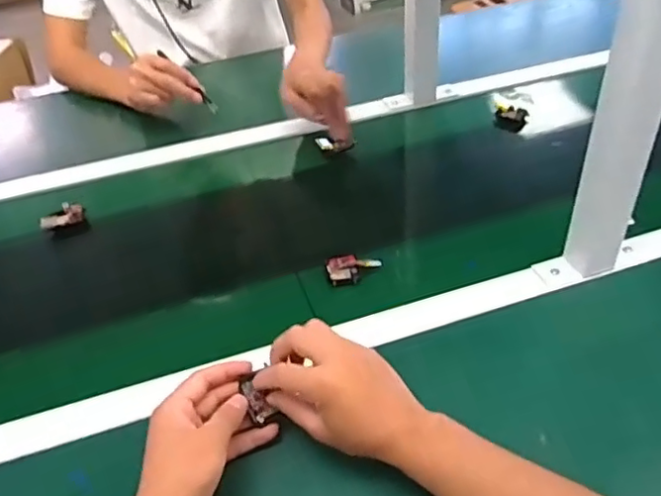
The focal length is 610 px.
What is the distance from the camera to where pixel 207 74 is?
115.6cm

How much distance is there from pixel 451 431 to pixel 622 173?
0.305 m

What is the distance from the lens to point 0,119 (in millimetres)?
1049

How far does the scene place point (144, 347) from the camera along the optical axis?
2.719 feet

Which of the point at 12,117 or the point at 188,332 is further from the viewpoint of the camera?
the point at 12,117

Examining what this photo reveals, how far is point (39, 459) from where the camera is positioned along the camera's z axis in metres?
0.524

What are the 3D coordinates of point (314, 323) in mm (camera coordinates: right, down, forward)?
(-13, 61, 496)

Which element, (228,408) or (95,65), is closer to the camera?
(228,408)

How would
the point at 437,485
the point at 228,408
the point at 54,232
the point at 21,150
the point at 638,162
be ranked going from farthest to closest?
1. the point at 21,150
2. the point at 54,232
3. the point at 638,162
4. the point at 228,408
5. the point at 437,485

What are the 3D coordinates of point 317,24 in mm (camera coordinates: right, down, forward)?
(-21, -366, 1021)

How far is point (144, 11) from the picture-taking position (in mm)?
1092

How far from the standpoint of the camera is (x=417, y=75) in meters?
0.922

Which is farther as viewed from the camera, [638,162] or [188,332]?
[188,332]

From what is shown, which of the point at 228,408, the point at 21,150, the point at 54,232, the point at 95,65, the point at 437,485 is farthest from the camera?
the point at 95,65

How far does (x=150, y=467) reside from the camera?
1.451 feet

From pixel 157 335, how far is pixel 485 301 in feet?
1.458

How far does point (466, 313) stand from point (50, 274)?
51.6cm

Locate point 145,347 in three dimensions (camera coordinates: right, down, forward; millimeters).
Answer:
(-248, 135, 829)

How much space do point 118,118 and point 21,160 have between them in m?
0.159

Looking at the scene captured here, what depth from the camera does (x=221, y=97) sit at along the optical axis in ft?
3.857

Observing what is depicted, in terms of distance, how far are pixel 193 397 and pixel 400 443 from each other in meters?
0.166

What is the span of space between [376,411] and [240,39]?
86.0 centimetres

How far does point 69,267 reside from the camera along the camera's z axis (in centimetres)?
79.2
